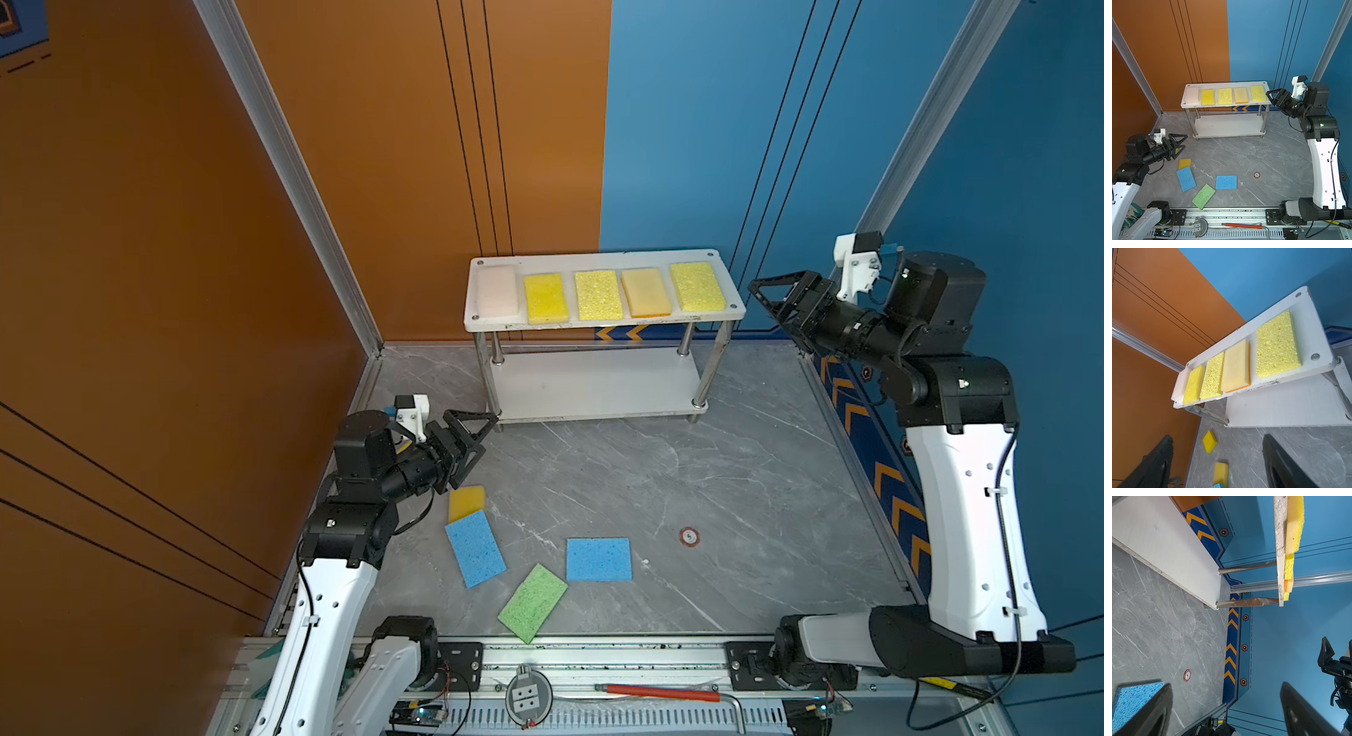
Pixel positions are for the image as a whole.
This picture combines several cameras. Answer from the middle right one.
Prompt: Looking at this photo, would you say the surface at [1184, 318] is nearer to the camera than the small yellow sponge located at [1210, 441]?
Response: yes

Prompt: How far is the small yellow sponge located at [1210, 441] located from the surface at [1165, 258] in centimeters? Roughly is fine. Digits only.
Response: 79

Prompt: Compute the depth of the surface at [1342, 387] in camera coordinates. Answer in centimeters. Roughly is fine. Digits only.
Response: 43

Prompt: Which has the larger depth value, the surface at [1171, 413] or the surface at [1165, 258]?
Response: surface at [1171, 413]

Prompt: Guess how far the surface at [1323, 450] is from the lens. Answer in centimeters. Roughly is fine. Digits only.
Response: 45

Prompt: how far between the surface at [1184, 318] and the surface at [1342, 387]
Answer in centimeters. Roughly is fine. Digits only.
Response: 62

Prompt: I want to know how far the surface at [1344, 284] is from the camera. Answer in centimeters. Roughly is fine. Digits only.
Response: 41

